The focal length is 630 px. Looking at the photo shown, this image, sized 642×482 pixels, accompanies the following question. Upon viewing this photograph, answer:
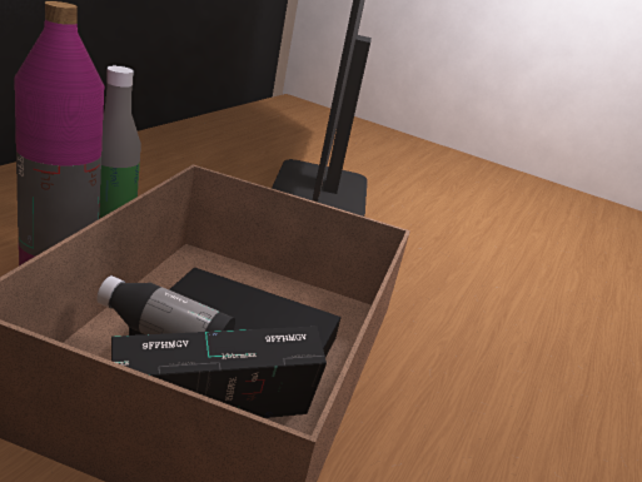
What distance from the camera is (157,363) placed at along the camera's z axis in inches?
19.74

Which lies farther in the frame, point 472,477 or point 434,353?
point 434,353

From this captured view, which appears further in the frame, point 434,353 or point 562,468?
point 434,353

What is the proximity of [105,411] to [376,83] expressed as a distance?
51.31 inches

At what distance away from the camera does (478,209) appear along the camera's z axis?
124.3 centimetres

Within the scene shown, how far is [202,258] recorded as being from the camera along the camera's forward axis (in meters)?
0.860

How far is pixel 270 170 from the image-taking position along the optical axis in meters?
1.210

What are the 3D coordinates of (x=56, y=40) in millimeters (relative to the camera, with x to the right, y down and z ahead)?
(-265, -201, 635)

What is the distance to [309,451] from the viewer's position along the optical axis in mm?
439

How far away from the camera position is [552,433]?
0.679 m

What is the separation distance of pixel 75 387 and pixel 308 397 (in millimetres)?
200

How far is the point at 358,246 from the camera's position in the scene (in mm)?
810

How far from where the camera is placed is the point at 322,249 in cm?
82.8

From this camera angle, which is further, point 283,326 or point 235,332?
point 283,326

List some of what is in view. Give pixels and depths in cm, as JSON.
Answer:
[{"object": "bottle", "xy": [56, 135], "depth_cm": 65.5}, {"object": "box", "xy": [234, 366], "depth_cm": 51.5}, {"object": "monitor", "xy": [305, 172], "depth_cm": 121.2}]

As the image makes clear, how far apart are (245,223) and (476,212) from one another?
1.825 ft

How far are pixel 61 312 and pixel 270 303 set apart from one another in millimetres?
225

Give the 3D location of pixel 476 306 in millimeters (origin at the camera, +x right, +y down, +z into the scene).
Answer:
(221, 93, 897)
